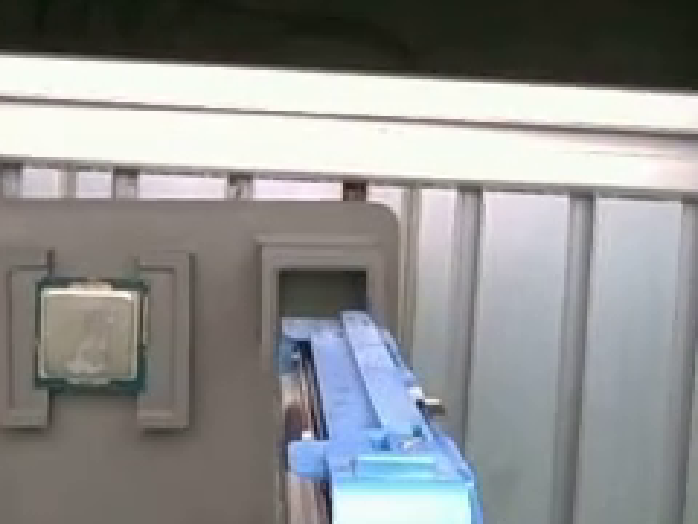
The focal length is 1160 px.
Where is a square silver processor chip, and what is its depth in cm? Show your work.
Location: (94, 339)
Endpoints: (39, 334), (143, 334)
Apparent size = 143 − 39 = 104 px
Actual size ≈ 3.4 cm
Distance from the camera = focal length × actual size / apparent size = 1160 × 3.4 / 104 = 37.9 cm
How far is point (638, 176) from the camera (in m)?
0.401
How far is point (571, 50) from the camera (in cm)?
123.2
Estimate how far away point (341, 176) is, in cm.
39.8
